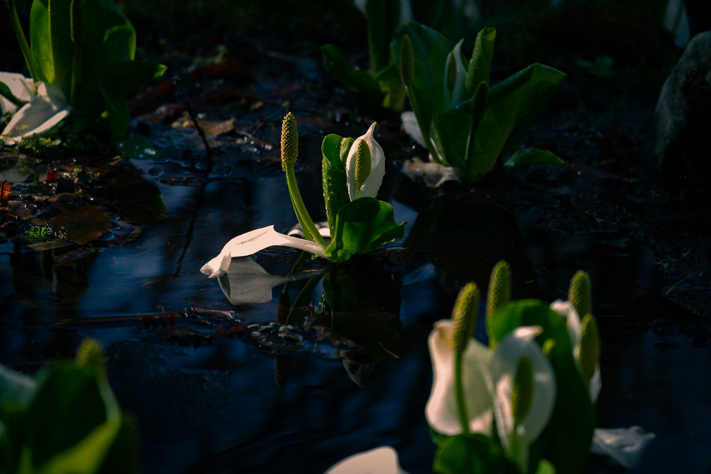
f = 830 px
The plant rosette at (x=340, y=200) to the white spathe at (x=505, y=387), how far? ~0.384 m
What's the depth to the green stem at (x=301, y=205)? ~0.936 m
What's the additional depth of the broad green leaf at (x=497, y=119) compared with the plant rosette at (x=340, y=200)? ~0.225 m
Which is closer to where the photo was taken from, pixel (x=222, y=338) or the white spathe at (x=505, y=387)? the white spathe at (x=505, y=387)
What's the range from the camera to the curled white petal at (x=254, y=246)? ~0.906 m
